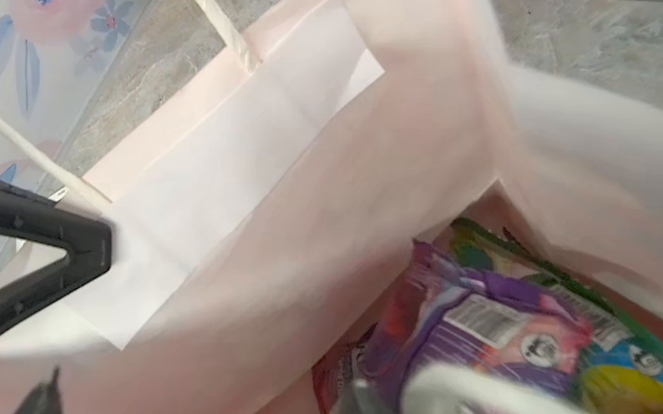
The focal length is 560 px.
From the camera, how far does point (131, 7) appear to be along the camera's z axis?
65.6cm

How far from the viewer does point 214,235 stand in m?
0.204

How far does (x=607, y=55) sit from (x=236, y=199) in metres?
0.327

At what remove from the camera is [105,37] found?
24.94 inches

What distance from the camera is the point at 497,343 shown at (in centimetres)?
25.6

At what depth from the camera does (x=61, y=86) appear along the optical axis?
1.966 feet

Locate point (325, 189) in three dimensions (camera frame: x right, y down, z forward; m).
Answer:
(-0.005, -0.007, 0.236)

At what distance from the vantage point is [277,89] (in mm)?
184

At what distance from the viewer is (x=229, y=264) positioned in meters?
0.222

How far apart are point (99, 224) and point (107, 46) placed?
1.776 ft

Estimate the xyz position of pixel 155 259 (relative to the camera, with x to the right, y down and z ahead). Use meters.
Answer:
(-0.062, 0.017, 0.195)

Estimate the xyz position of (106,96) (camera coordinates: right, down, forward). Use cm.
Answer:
(-24.4, -10.9, 56.5)

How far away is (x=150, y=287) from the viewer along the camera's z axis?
0.199 metres

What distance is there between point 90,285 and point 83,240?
0.058 ft

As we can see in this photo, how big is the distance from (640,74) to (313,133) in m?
0.298

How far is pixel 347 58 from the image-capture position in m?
0.195

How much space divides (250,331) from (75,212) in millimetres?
114
